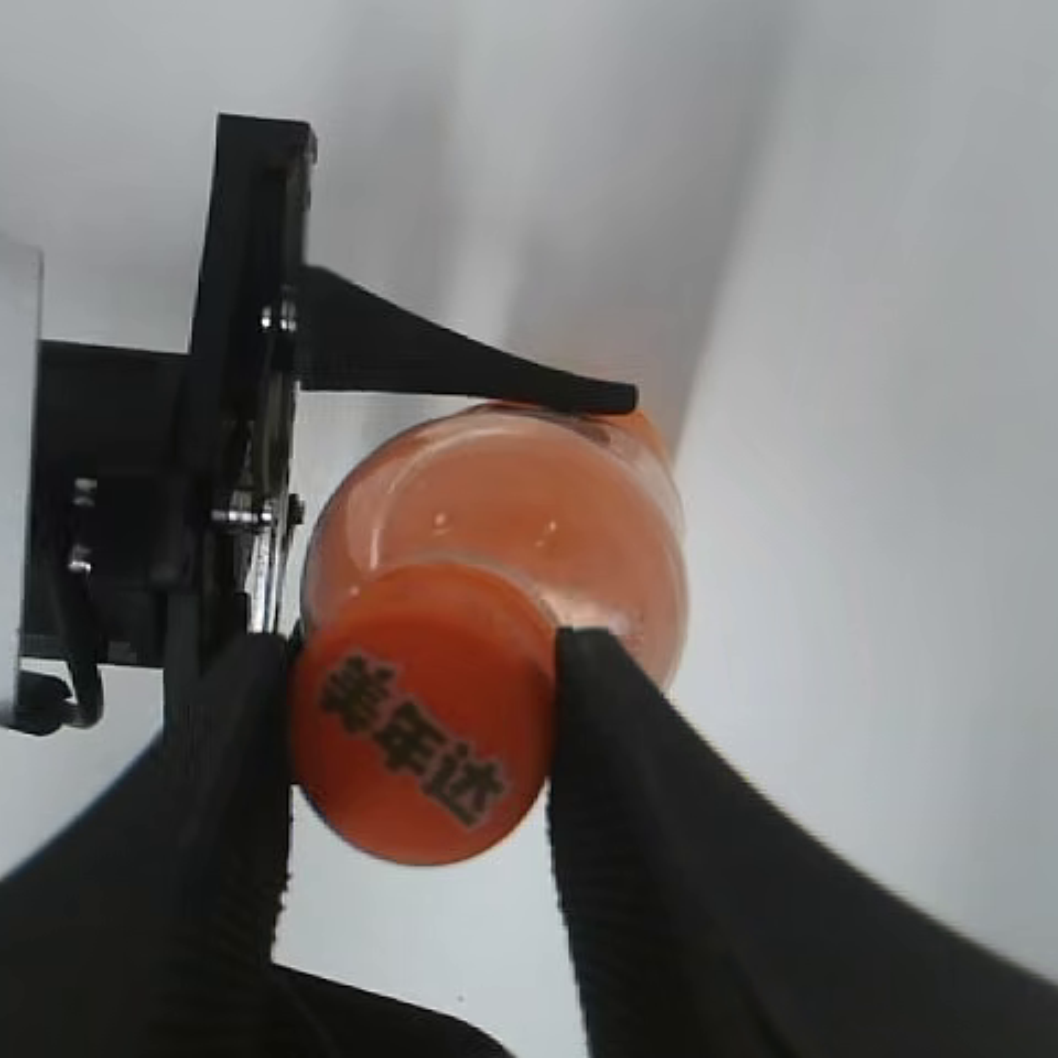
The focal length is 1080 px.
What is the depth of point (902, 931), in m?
0.067
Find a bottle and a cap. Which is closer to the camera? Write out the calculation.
Bottle: pixel (508, 523), depth: about 15.1 cm
Cap: pixel (424, 688), depth: about 11.4 cm
Comparison: 11.4 < 15.1
Answer: cap
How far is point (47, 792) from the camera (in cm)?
40.8
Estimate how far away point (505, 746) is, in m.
0.112
